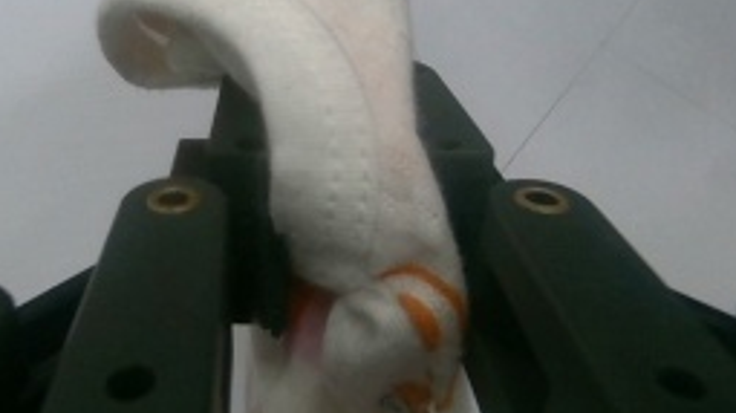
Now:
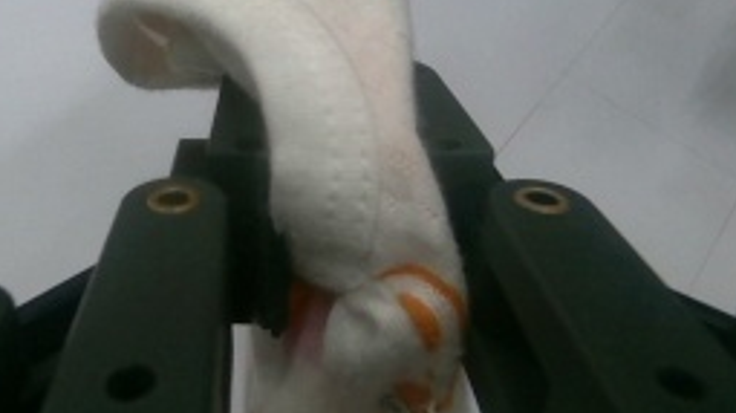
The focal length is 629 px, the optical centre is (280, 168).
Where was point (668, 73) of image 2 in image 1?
[716, 45]
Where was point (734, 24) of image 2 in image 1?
out of view
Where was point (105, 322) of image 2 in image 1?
on the gripper
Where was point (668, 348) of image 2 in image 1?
on the gripper
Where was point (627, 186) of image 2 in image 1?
[674, 172]
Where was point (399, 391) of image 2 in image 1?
on the gripper
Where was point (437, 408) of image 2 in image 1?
on the gripper
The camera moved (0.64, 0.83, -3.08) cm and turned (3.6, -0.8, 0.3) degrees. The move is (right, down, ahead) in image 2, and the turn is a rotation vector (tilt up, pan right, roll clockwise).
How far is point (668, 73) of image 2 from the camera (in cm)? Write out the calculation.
Match in image 1: (716, 45)
Lens distortion: small
Without the rotation = (716, 45) rotated by (-3.6, 0.8, -0.3) degrees = (724, 82)
Disparity in x = 724 - 668 = 56 px
Pixels from centre = 724 - 280 = 444 px
Depth = (focal length × move right - pixels from centre × move ahead) / disparity = (629 × 0.64 - 444 × (-3.08)) / 56 = (402.56 - (-1367.52)) / 56 = 1770.08 / 56 = 31.6 cm
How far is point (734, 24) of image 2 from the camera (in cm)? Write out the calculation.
Match in image 1: out of view, so can't triangulate
Estimated depth ≈ 33.2 cm
